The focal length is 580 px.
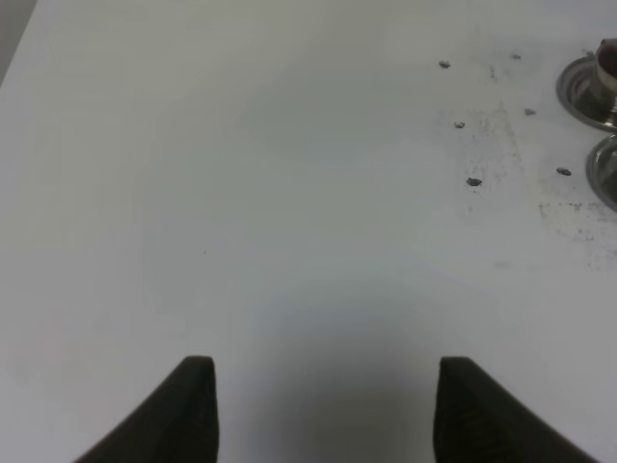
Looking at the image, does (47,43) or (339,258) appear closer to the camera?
(339,258)

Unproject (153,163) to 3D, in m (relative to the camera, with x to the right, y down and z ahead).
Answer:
(-0.128, -0.057, 0.469)

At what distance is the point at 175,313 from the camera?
1.286ft

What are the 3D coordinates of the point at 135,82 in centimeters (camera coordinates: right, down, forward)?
(-15.9, -13.6, 52.6)

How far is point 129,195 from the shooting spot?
17.75 inches

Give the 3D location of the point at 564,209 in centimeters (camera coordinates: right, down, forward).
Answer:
(18.5, -1.9, 43.5)

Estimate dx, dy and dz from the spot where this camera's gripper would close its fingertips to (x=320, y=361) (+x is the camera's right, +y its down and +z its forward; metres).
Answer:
(0.001, 0.050, 0.246)

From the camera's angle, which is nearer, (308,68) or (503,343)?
(503,343)

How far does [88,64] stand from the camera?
1.778ft

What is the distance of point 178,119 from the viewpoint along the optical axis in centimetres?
49.8

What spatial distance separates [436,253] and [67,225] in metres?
0.27

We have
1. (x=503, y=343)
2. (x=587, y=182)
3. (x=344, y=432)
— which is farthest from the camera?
(x=587, y=182)

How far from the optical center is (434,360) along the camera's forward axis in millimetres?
369

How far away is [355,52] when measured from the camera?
546 mm

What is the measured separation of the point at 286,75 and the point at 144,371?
0.955 feet

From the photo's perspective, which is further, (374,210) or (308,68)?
(308,68)

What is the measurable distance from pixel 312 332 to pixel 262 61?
278 millimetres

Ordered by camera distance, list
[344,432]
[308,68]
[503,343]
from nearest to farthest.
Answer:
1. [344,432]
2. [503,343]
3. [308,68]

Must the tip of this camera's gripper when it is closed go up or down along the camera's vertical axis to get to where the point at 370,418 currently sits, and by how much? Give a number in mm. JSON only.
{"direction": "down", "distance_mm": 78}

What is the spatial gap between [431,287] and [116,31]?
0.40m

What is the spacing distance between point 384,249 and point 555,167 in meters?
0.16

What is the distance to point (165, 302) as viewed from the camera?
397 millimetres

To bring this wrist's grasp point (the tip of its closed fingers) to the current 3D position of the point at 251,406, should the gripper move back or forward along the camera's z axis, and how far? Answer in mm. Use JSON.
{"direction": "forward", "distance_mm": 231}

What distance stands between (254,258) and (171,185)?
0.10 metres

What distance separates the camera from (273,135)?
48.6 cm

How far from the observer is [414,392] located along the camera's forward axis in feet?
1.17

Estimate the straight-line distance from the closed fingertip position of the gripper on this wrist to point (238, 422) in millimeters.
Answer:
245
